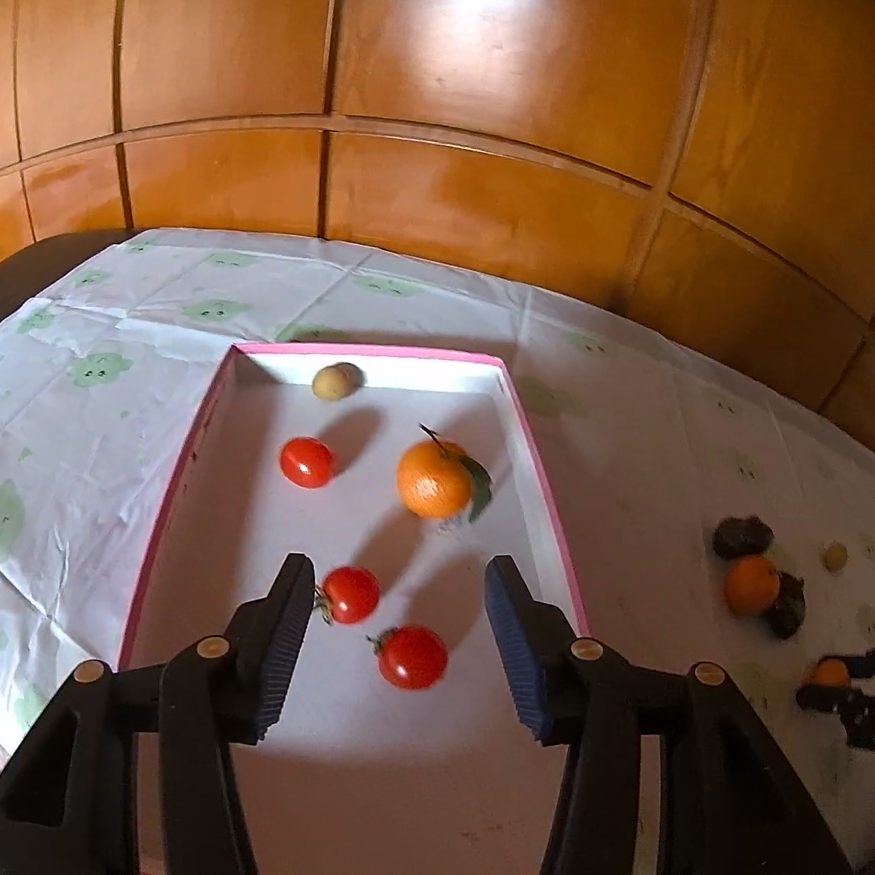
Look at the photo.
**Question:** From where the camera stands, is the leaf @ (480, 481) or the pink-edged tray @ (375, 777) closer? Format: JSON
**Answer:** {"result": "pink-edged tray"}

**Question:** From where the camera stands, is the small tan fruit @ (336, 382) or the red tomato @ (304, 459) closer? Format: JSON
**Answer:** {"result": "red tomato"}

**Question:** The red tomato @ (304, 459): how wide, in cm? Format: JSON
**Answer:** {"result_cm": 2.8}

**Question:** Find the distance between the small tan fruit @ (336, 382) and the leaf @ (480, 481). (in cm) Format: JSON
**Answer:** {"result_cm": 11.4}

